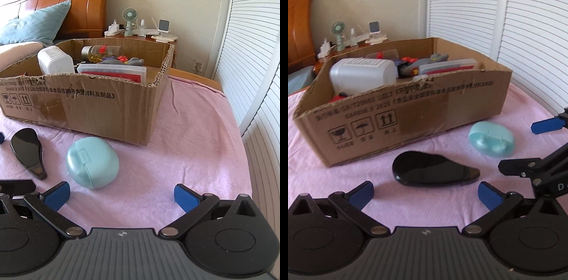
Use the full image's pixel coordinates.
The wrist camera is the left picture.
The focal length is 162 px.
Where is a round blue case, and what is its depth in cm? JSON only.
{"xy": [92, 162], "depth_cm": 14.5}
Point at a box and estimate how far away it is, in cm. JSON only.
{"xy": [95, 100], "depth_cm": 14.7}
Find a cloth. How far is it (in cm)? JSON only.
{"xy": [193, 150], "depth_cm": 18.4}
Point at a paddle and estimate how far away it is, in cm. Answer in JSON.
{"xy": [28, 152], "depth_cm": 16.2}
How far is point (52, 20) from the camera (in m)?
0.736
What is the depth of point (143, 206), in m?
0.139
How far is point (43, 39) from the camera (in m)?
0.744
